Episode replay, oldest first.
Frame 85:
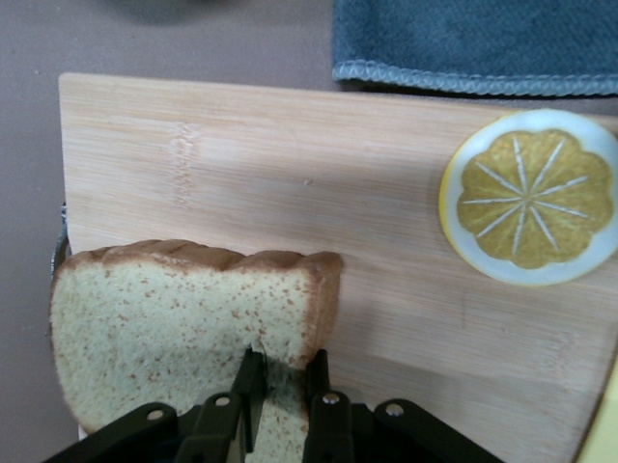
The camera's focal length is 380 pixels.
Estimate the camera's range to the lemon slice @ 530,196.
12.2 centimetres
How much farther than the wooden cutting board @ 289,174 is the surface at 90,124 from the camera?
2.3 centimetres
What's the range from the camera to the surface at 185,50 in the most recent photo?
16.4 centimetres
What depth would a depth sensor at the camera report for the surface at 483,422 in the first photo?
14.7 centimetres
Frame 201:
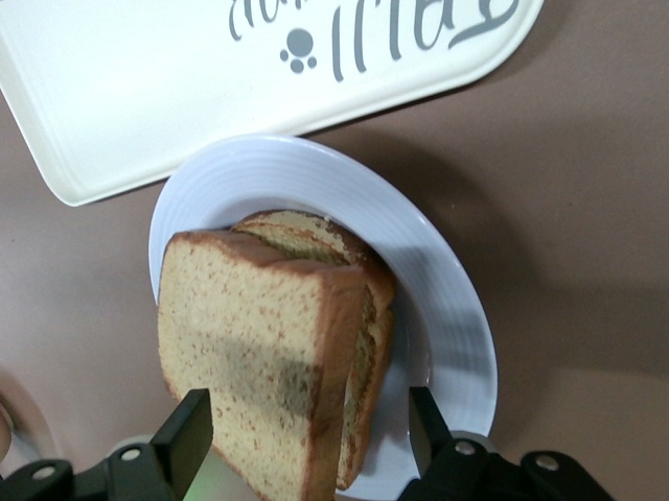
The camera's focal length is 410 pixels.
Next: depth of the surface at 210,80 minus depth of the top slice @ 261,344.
5.5 centimetres
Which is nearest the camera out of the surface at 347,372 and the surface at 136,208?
the surface at 347,372
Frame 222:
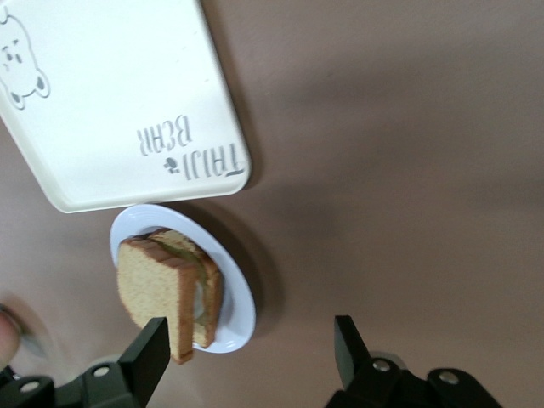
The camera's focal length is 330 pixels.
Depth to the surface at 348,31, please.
22.9 centimetres
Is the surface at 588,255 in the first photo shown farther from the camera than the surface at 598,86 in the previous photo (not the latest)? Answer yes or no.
no
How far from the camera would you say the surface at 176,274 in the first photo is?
15.2 centimetres
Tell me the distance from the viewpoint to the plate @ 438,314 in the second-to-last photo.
17.3 centimetres
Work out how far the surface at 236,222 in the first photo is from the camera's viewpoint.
16.0 centimetres
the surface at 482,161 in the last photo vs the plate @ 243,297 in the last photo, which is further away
the plate @ 243,297 in the last photo
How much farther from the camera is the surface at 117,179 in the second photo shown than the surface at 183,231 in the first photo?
13.6 centimetres
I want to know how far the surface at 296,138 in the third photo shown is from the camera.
28.3 centimetres
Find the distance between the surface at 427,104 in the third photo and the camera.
22.6 centimetres
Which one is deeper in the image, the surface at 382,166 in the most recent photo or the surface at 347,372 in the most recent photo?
the surface at 382,166 in the most recent photo
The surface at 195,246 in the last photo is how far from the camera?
37.0 centimetres
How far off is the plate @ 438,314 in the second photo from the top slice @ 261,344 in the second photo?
7.6 centimetres
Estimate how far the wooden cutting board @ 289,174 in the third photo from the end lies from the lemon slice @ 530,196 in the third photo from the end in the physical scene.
8.6 centimetres
